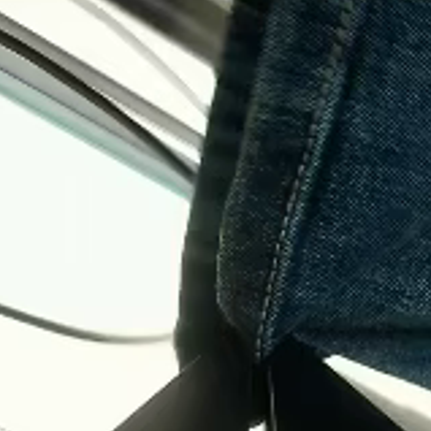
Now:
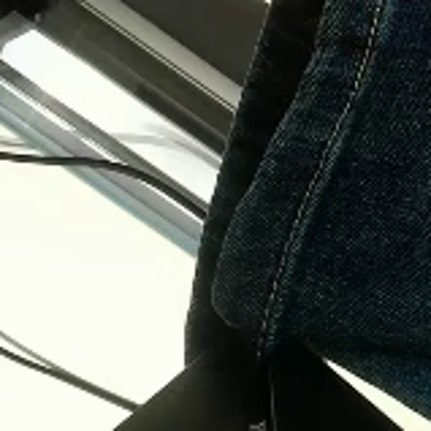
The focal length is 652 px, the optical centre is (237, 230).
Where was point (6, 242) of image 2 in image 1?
out of view
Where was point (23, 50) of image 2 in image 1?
out of view
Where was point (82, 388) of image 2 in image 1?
out of view
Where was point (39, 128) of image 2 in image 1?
out of view
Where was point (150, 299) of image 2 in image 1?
[40, 201]
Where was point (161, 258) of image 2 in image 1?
[43, 151]
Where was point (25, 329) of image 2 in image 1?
out of view
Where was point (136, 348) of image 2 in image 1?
[36, 258]
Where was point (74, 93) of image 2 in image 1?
out of view
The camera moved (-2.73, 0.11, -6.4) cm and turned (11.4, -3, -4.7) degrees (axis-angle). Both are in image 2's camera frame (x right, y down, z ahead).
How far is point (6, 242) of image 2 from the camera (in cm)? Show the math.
Match in image 1: out of view, so can't triangulate
Depth ≈ 38.4 cm
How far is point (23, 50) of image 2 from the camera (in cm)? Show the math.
Match in image 1: out of view, so can't triangulate
Depth ≈ 32.8 cm
